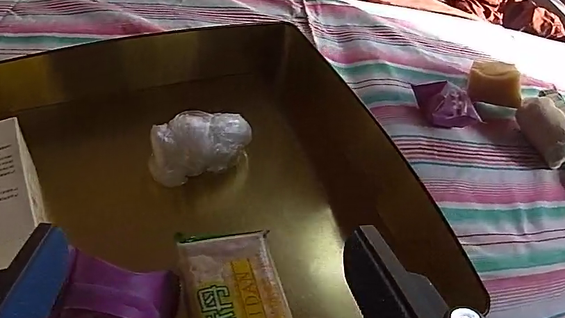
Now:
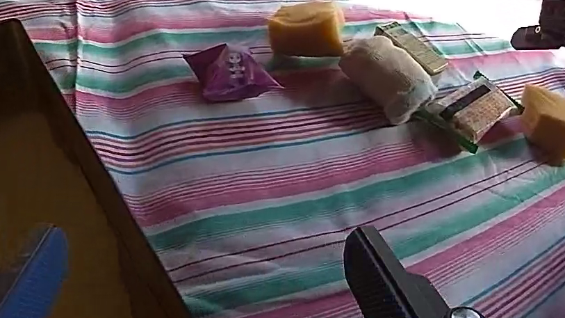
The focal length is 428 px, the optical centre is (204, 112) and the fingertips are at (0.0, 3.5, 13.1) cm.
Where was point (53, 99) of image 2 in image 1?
[326, 98]
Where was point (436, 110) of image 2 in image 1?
out of view
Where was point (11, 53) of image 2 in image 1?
[273, 52]
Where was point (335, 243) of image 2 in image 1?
[516, 242]
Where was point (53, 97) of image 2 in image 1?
[329, 96]
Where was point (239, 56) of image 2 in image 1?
[457, 92]
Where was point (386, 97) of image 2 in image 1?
[546, 146]
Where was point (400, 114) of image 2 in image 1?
[556, 160]
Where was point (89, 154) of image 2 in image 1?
[381, 139]
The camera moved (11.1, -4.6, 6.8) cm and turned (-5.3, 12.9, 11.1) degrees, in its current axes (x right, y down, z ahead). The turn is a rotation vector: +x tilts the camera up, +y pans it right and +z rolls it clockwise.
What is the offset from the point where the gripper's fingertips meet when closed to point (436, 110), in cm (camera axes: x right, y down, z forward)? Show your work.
In image 1: out of view, so can't triangulate
Estimated depth ~ 31.4 cm
Right of the camera ~ 19.1 cm
Down from the camera ~ -0.2 cm
Offset = (right, down, depth) - fingertips = (19.1, -0.2, 31.4) - (0.0, 3.5, 13.1) = (19.1, -3.7, 18.3) cm
If I closed now, would that point be between the fingertips? no
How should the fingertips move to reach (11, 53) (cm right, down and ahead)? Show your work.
In image 1: (273, 52)
Lens distortion: too large to triangulate
Estimated depth ~ 29.7 cm
Right of the camera ~ -14.5 cm
Down from the camera ~ -4.5 cm
Offset = (right, down, depth) - fingertips = (-14.5, -4.5, 29.7) - (0.0, 3.5, 13.1) = (-14.5, -8.0, 16.6) cm
If I closed now, would that point be between the fingertips? no
